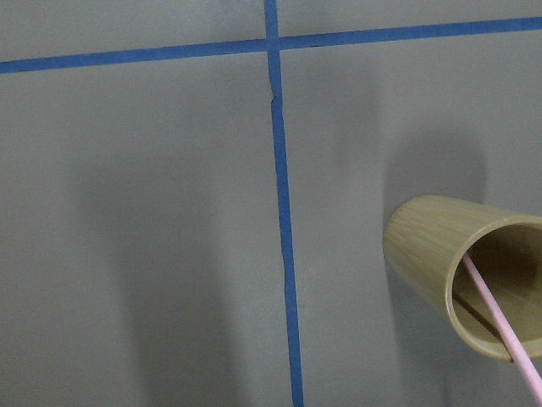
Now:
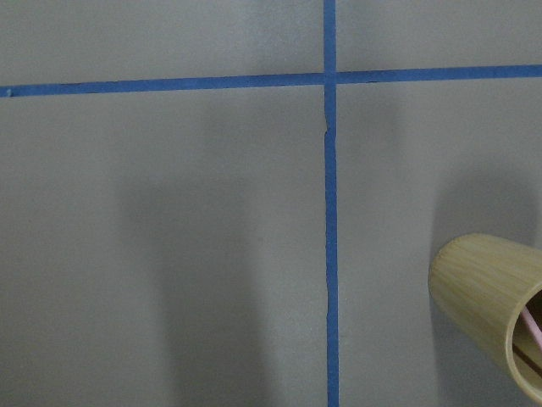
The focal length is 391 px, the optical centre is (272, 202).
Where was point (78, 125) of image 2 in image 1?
[12, 106]
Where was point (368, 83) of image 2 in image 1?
[312, 48]
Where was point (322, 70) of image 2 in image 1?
[264, 36]
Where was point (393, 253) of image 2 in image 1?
[346, 220]
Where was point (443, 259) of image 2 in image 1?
[394, 222]
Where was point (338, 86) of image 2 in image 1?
[281, 51]
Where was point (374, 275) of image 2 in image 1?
[329, 244]
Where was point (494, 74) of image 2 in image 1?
[438, 33]
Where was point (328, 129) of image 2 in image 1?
[274, 97]
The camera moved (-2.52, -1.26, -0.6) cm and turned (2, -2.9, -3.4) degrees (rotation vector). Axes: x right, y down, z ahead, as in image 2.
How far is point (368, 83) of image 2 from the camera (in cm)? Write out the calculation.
Same point in image 1: (312, 48)
Lens distortion: small
Without the rotation = (312, 48) rotated by (-2, 2.9, 3.4) degrees = (340, 66)
Parallax in x = 340 - 368 = -28 px
Pixels from centre = 340 - 272 = 68 px
Depth = (focal length * move right - pixels from centre * move ahead) / parallax = (391 * (-2.52) - 68 * (-0.6)) / (-28) = (-985.32 - (-40.8)) / (-28) = -944.52 / (-28) = 33.7 cm
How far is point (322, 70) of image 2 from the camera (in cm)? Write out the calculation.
Same point in image 1: (264, 36)
Lens distortion: small
Without the rotation = (264, 36) rotated by (-2, 2.9, 3.4) degrees = (293, 52)
Parallax in x = 293 - 322 = -29 px
Pixels from centre = 293 - 272 = 21 px
Depth = (focal length * move right - pixels from centre * move ahead) / parallax = (391 * (-2.52) - 21 * (-0.6)) / (-29) = (-985.32 - (-12.6)) / (-29) = -972.72 / (-29) = 33.5 cm
